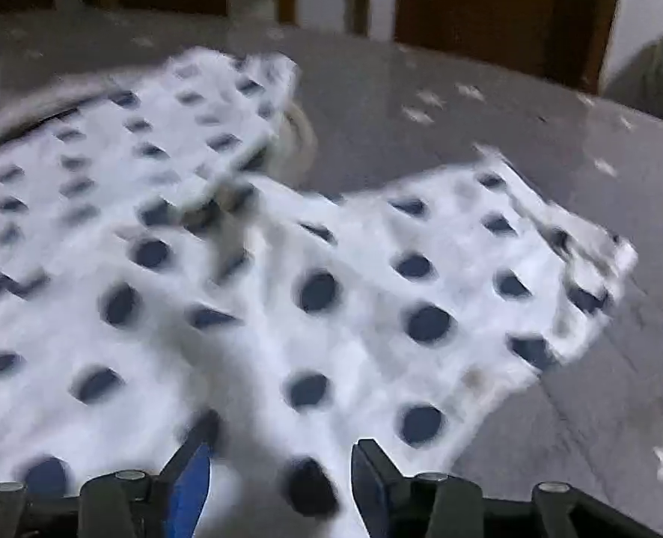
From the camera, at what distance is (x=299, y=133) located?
40.0 centimetres

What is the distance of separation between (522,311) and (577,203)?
13.4 cm

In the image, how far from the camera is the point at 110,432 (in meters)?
0.199

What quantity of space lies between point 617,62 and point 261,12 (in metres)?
1.537

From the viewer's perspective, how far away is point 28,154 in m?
0.363

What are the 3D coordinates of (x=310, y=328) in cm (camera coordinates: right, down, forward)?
(-0.9, 2.6, 24.6)

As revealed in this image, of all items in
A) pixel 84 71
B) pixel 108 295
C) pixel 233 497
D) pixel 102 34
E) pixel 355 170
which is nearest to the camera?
pixel 233 497

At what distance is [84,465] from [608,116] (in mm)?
533

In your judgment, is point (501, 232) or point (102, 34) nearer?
point (501, 232)

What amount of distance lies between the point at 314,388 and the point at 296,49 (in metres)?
0.428

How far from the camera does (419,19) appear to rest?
2149 millimetres

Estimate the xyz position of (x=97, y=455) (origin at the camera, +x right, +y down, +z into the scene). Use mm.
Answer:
(-88, 70, 190)

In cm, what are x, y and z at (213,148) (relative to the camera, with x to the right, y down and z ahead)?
(-7.9, -8.4, 37.1)

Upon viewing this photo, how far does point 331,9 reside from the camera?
2.215 metres

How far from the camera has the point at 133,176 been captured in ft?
1.109

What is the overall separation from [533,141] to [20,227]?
14.87 inches

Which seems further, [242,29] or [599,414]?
[242,29]

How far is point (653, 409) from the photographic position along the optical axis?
0.226 metres

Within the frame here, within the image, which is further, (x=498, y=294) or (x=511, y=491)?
(x=498, y=294)

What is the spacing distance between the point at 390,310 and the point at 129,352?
0.120 m

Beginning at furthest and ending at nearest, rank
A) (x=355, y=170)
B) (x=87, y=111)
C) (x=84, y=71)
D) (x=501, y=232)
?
(x=84, y=71), (x=87, y=111), (x=355, y=170), (x=501, y=232)

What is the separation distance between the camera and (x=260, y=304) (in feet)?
0.822

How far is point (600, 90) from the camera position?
1938 mm
